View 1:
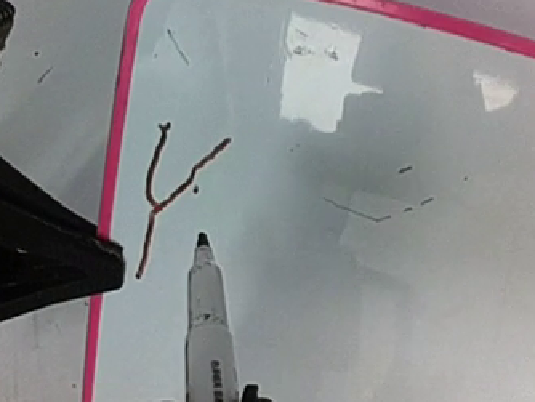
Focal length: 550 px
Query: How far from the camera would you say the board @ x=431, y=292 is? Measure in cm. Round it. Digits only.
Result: 20
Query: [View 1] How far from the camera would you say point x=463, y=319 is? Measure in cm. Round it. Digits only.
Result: 20
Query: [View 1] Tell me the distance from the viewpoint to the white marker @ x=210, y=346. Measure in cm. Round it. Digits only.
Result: 11
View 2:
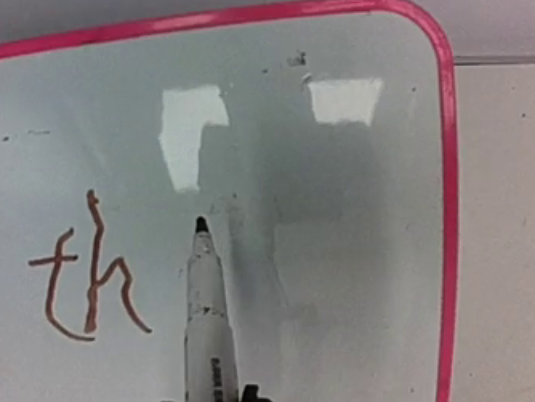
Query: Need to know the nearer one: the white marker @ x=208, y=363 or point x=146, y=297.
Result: white marker @ x=208, y=363
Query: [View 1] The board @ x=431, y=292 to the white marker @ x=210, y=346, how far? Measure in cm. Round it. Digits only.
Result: 12
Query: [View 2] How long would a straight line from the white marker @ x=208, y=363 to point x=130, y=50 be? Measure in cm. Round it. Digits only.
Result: 12
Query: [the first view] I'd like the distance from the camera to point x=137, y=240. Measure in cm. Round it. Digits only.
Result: 23
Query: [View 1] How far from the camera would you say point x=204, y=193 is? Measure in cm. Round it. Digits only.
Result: 22
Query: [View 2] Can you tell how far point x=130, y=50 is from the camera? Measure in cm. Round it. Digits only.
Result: 18
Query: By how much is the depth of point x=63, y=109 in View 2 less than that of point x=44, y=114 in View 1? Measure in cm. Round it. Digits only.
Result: 32
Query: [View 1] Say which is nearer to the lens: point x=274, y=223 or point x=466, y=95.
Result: point x=466, y=95
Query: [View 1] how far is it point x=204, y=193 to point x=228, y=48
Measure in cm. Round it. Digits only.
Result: 6
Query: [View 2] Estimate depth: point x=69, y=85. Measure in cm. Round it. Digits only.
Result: 19
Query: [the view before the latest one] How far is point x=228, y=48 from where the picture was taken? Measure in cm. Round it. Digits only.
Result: 20
